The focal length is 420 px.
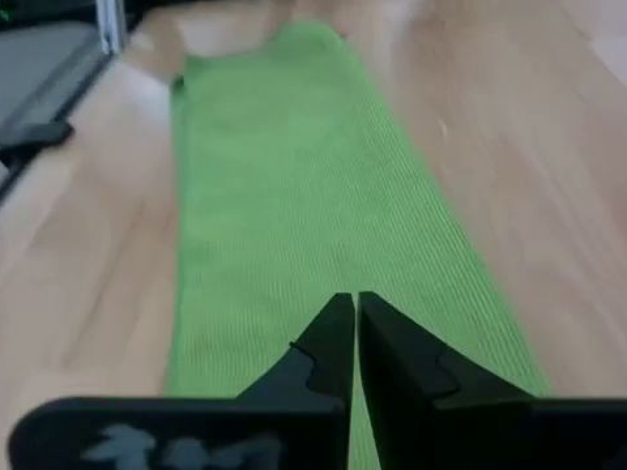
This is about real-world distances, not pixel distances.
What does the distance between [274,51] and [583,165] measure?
0.876 ft

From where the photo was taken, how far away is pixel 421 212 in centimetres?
22.7

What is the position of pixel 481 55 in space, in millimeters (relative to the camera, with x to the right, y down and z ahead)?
(127, -136, 322)

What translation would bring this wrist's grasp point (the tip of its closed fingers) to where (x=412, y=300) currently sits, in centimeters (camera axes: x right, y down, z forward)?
(3.5, 1.1, 8.3)

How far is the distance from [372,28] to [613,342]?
0.322 m

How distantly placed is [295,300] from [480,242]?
0.095 metres

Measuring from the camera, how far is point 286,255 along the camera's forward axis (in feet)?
0.726

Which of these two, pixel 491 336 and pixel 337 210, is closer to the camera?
pixel 491 336

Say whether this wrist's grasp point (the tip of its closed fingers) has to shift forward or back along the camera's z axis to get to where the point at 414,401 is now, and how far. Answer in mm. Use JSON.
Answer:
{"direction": "back", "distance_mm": 47}

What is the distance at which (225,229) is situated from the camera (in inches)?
9.50

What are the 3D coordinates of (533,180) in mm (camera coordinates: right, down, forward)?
(119, -29, 229)

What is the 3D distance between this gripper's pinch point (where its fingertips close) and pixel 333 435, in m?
0.074

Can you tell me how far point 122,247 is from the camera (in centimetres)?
24.4

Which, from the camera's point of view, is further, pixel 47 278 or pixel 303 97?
pixel 303 97

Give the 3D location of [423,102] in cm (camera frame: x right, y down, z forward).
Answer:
(7.6, -9.2, 29.4)

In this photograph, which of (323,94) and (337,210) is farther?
(323,94)

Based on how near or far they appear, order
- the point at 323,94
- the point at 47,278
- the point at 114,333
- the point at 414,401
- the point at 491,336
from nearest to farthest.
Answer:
the point at 414,401 → the point at 491,336 → the point at 114,333 → the point at 47,278 → the point at 323,94

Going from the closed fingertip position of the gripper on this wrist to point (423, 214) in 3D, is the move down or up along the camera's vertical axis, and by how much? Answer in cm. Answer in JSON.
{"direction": "up", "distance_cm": 3.0}

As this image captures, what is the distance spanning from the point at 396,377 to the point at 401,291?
0.129m

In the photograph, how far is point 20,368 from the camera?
0.656ft

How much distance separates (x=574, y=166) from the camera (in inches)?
9.10

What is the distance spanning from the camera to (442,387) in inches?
2.37

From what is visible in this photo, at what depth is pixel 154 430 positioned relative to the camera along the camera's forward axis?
3.5 centimetres

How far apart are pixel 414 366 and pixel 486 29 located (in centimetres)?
36.2

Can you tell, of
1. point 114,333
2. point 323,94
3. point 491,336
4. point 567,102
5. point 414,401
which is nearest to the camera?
point 414,401

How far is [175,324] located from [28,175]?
0.661 feet

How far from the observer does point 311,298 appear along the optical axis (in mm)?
201
